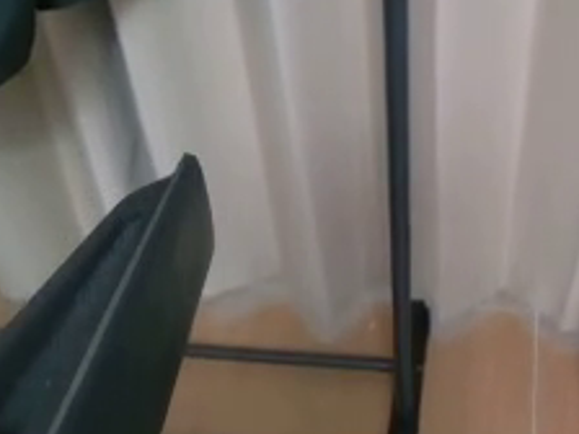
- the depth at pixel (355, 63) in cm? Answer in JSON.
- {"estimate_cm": 102.6}
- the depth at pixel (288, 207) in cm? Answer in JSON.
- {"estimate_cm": 116.8}
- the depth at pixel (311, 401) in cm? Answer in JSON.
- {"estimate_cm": 119.2}
